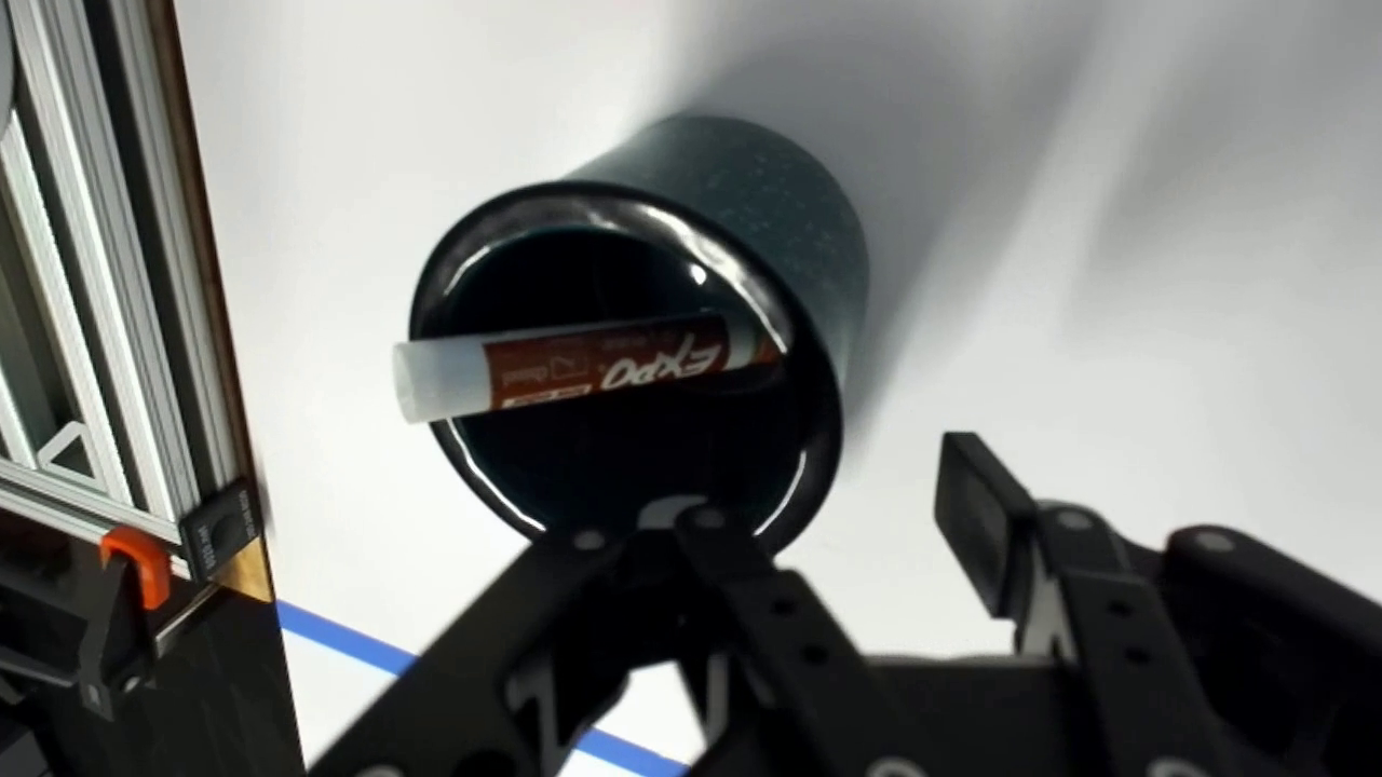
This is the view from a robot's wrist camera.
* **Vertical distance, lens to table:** 23 cm
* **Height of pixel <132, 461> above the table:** 4 cm
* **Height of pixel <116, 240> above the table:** 3 cm
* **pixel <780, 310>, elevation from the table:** 9 cm
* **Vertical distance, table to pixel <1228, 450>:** 0 cm
